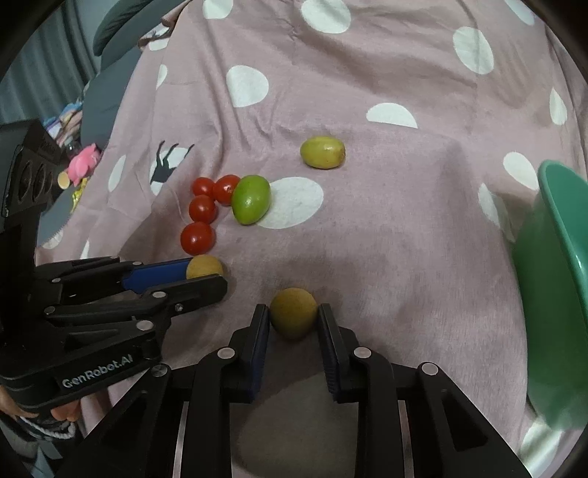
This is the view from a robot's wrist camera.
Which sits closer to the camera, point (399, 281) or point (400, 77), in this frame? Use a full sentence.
Of point (399, 281) and point (400, 77), the camera is closer to point (399, 281).

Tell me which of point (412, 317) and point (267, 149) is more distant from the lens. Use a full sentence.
Given point (412, 317) and point (267, 149), the farther one from the lens is point (267, 149).

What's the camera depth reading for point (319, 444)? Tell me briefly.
The camera's distance to point (319, 444) comes out to 2.9 in.

